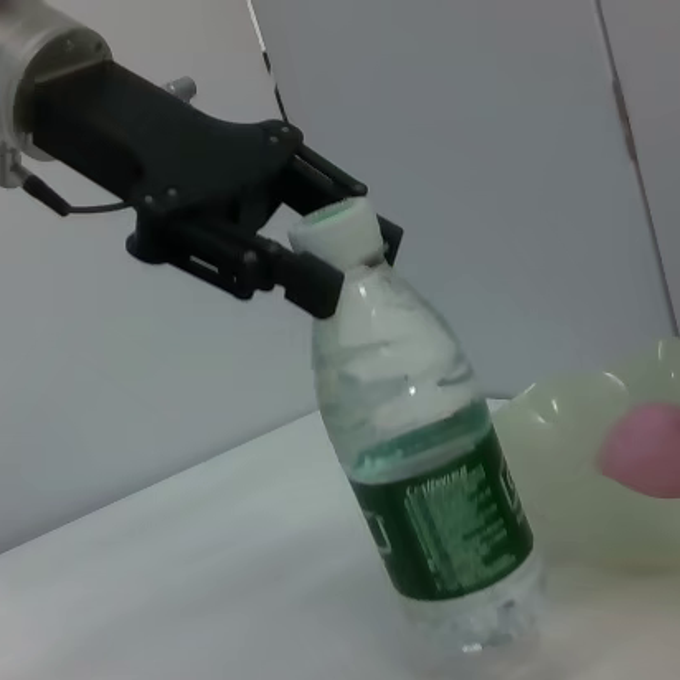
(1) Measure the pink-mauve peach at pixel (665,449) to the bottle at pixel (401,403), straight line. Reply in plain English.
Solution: A string stretched from the pink-mauve peach at pixel (665,449) to the bottle at pixel (401,403) would measure 18.4 centimetres.
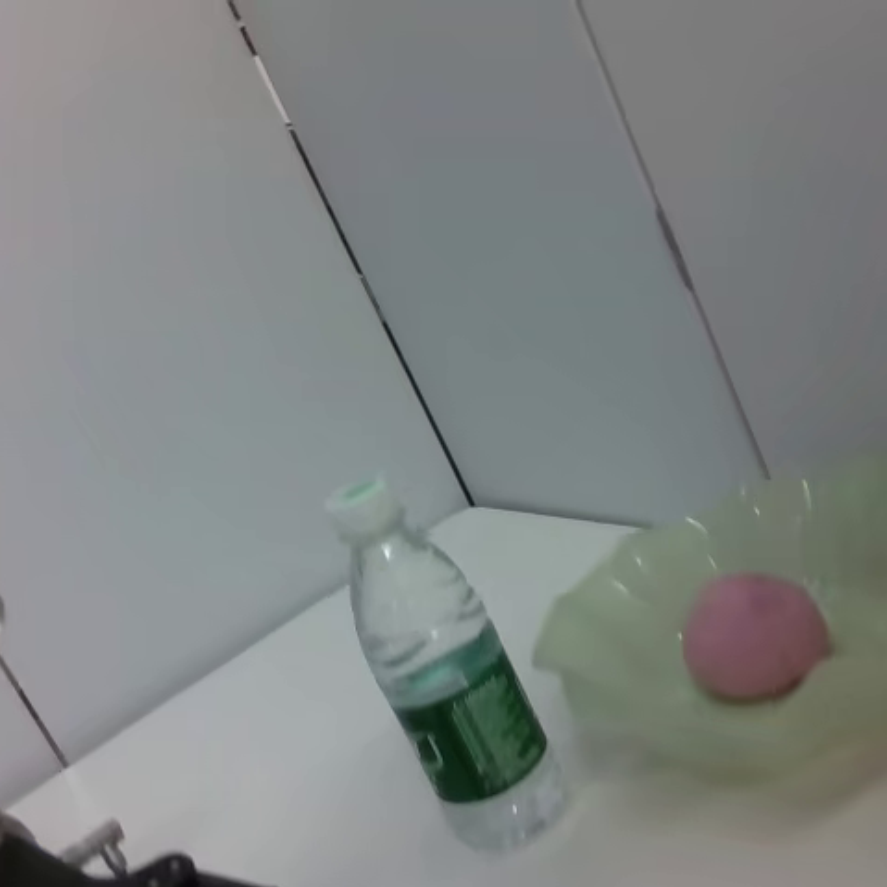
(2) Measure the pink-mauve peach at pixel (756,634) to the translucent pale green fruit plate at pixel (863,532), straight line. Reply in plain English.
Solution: A string stretched from the pink-mauve peach at pixel (756,634) to the translucent pale green fruit plate at pixel (863,532) would measure 9.3 centimetres.
